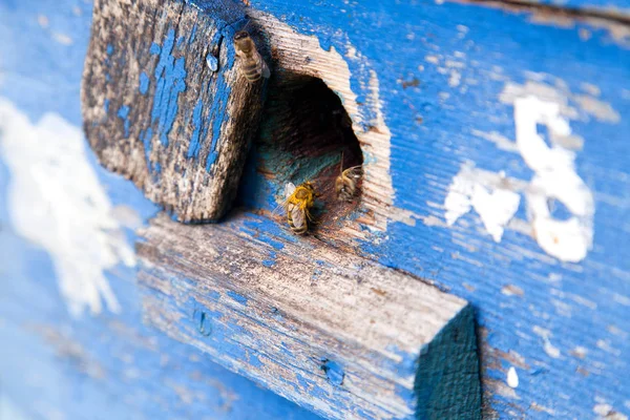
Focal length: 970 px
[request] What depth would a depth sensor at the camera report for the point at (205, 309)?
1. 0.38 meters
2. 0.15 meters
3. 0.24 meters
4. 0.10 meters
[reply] 3.
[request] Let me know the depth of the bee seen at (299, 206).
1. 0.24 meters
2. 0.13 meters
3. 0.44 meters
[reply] 1.
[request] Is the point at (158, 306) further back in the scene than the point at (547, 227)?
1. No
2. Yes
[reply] 2.
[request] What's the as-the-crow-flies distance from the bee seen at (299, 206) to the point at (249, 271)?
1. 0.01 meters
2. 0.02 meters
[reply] 2.
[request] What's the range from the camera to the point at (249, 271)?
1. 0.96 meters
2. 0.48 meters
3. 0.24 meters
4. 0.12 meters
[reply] 3.
